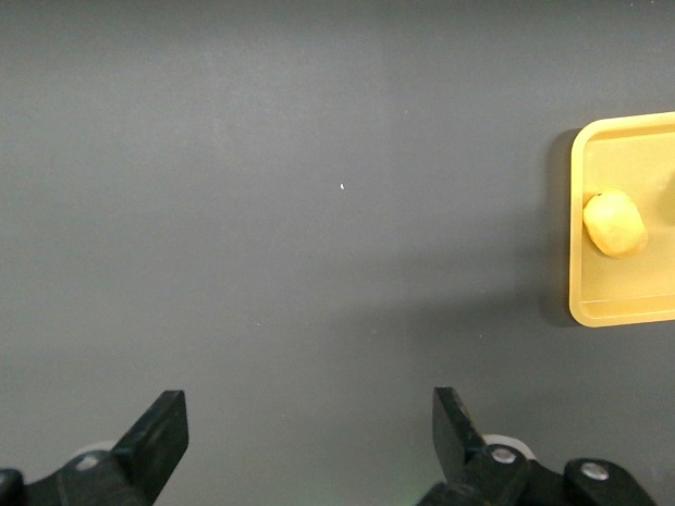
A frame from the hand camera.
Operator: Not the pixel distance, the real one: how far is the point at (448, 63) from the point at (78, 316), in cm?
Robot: 59.5 centimetres
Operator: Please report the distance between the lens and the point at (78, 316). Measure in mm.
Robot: 586 millimetres
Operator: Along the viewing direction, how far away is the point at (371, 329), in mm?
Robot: 585 millimetres
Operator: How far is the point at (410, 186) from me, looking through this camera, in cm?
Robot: 54.5 centimetres
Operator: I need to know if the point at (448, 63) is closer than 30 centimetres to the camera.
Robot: no
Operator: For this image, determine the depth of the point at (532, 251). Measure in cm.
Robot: 56.0 centimetres
